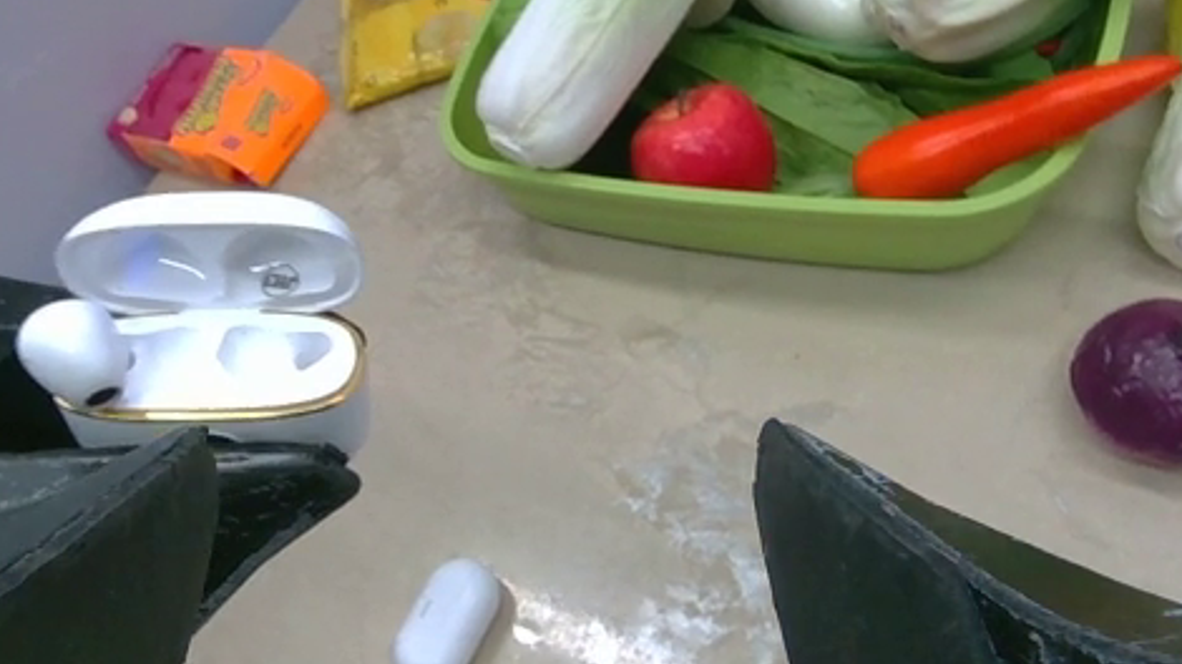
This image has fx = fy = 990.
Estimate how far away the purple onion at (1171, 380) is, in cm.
41.0
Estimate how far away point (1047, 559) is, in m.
0.093
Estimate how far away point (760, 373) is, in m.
0.522
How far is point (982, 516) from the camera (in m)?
0.443
